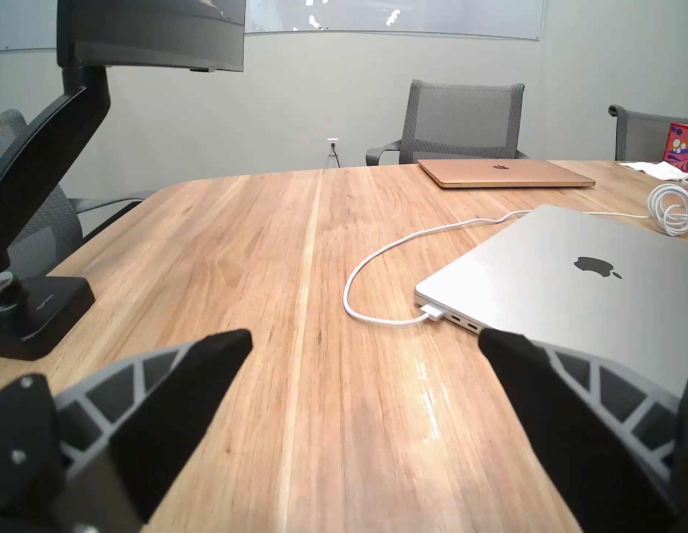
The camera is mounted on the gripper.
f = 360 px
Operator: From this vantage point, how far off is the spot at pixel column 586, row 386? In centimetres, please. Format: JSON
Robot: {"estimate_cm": 7.0}
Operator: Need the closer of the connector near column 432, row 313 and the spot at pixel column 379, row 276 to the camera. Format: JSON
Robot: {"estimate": "connector near column 432, row 313"}
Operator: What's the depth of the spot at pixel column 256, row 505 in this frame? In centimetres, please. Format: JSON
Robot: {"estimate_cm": 16.8}
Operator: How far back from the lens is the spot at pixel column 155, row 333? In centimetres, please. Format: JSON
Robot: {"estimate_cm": 28.9}
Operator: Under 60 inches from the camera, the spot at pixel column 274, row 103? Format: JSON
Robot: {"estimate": false}
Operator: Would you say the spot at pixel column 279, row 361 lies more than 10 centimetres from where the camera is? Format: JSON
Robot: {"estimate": true}
